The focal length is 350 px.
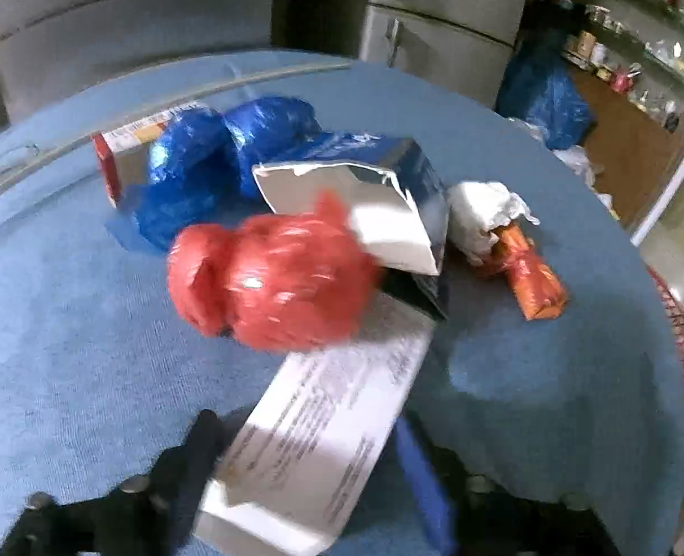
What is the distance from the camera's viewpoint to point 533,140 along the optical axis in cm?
43.2

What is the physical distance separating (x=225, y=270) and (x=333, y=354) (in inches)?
1.98

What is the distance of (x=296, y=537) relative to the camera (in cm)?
8.0

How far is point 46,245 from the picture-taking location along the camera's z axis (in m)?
0.159

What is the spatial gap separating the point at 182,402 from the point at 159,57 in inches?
26.92

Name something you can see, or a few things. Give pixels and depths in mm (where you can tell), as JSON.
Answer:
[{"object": "white printed carton", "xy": [316, 448], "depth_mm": 100}, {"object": "blue table", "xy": [21, 335], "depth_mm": 119}, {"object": "white wrapper", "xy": [478, 210], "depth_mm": 170}, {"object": "orange wrapper", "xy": [531, 274], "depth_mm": 173}, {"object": "open blue box", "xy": [372, 195]}, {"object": "red plastic bag", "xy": [270, 278], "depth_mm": 99}]

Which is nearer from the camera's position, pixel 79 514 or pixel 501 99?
pixel 79 514

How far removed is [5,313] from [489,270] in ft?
0.912

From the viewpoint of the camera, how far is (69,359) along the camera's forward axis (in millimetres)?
118

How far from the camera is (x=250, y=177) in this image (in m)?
0.164

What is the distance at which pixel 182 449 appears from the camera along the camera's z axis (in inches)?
3.09

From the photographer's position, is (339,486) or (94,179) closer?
(339,486)

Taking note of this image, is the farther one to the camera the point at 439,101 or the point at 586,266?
the point at 439,101

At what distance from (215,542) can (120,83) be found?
56.7 centimetres

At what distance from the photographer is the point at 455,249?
20.8cm

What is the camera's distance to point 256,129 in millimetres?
158

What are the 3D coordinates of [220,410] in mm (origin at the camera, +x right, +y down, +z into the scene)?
(-46, 50, 120)

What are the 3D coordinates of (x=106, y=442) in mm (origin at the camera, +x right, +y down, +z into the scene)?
(-91, 61, 100)
